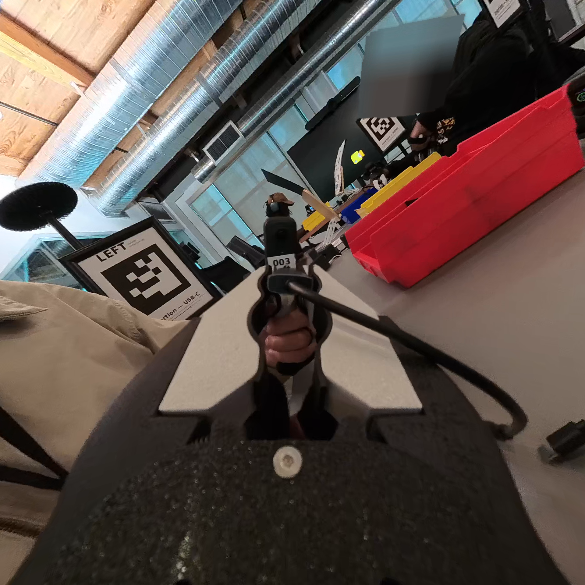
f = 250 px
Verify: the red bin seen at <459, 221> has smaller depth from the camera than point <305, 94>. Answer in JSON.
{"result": true}
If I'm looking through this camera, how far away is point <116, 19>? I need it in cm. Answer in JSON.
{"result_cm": 232.2}
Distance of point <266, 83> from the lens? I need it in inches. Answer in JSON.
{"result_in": 165.9}
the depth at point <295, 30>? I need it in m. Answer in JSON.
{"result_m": 3.540}
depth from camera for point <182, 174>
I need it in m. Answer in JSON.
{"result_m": 4.651}
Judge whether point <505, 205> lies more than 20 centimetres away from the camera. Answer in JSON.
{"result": true}
